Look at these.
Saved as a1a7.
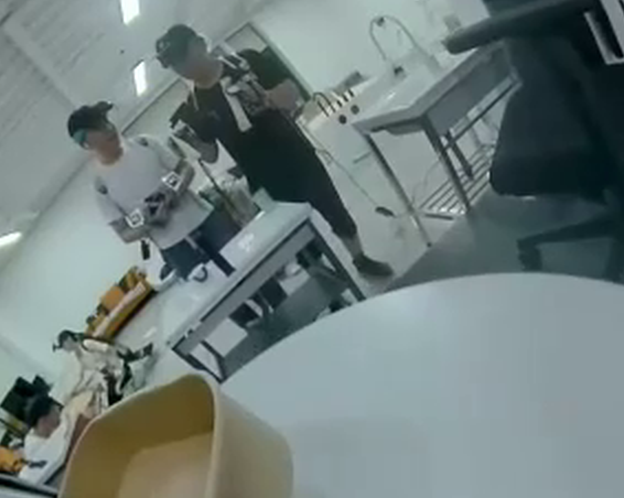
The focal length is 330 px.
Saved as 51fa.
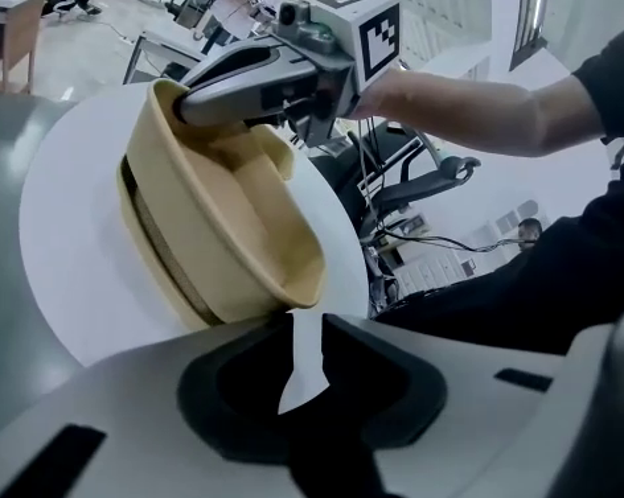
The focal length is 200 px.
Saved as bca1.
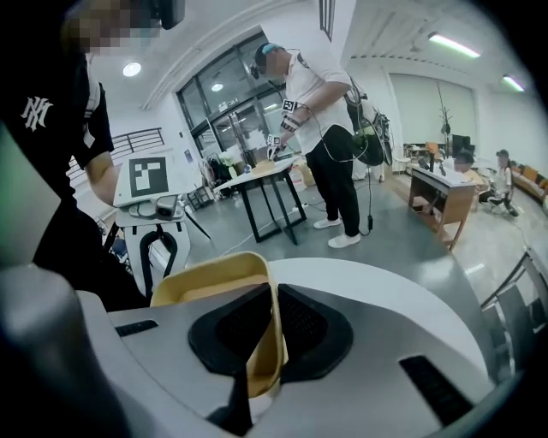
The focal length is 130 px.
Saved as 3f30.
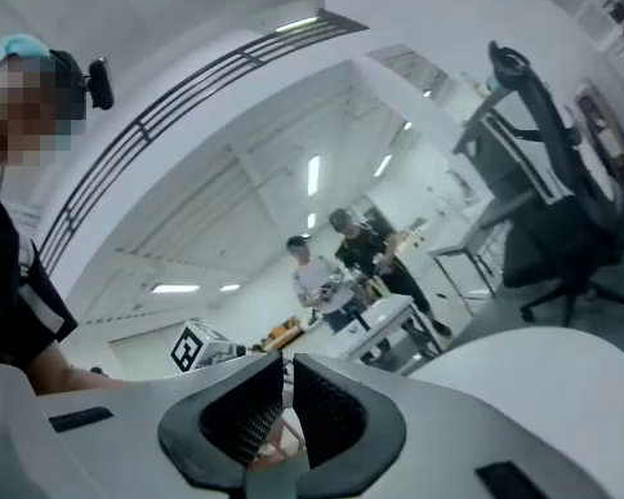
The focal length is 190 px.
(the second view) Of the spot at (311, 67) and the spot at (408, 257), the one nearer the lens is the spot at (311, 67).
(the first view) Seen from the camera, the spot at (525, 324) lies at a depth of 0.17m.
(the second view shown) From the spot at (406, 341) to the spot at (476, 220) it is 2.65m.
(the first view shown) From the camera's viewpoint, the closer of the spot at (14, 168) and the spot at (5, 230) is the spot at (14, 168).
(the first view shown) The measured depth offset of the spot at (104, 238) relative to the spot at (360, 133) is 3.43m.
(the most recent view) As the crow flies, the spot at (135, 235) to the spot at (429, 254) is 3.12m.
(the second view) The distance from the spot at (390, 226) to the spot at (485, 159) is 1.47m.
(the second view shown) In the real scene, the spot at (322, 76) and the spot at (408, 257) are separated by 2.74m, point to point.
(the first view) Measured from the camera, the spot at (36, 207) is 4.43m away.
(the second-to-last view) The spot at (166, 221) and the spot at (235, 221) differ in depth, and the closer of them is the spot at (166, 221).
